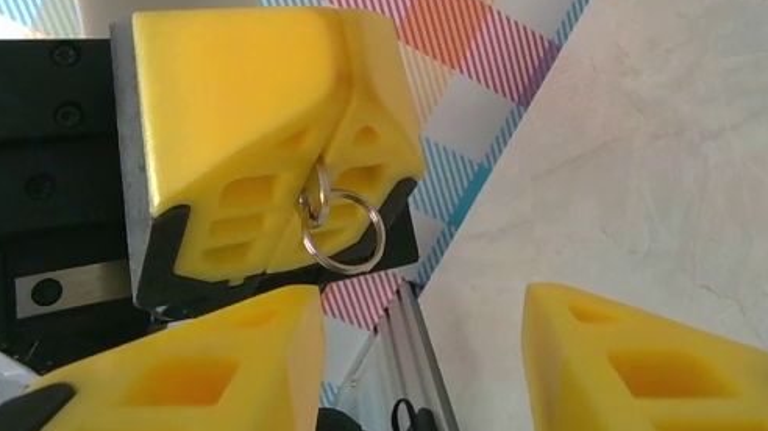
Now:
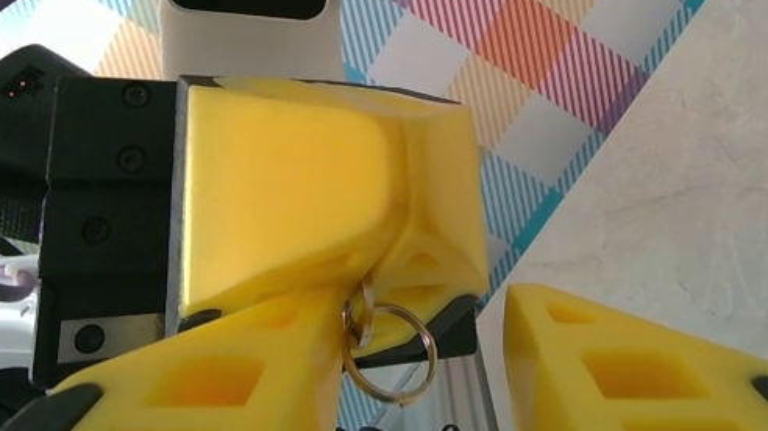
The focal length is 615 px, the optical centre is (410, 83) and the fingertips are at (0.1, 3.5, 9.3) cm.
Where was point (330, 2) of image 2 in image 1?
out of view
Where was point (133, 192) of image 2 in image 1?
[74, 146]
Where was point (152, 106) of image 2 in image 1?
[82, 64]
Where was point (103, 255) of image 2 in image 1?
[51, 209]
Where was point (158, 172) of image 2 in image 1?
[97, 125]
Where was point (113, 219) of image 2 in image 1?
[56, 174]
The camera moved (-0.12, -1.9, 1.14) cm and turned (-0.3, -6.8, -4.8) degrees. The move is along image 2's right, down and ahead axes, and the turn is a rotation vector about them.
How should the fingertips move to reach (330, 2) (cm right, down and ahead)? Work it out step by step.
Same point in image 1: out of view, so can't triangulate
Estimated depth ≈ 16.7 cm
Right of the camera = (x - centre x) * depth / focal length = (330 - 410) * 16.7 / 615 = -2.2 cm
Down from the camera = (y - centre y) * depth / focal length = (2 - 83) * 16.7 / 615 = -2.2 cm
Offset = (right, down, depth) - fingertips = (-2.2, -2.2, 16.7) - (0.1, 3.5, 9.3) = (-2.3, -5.7, 7.4) cm
Between the fingers? no
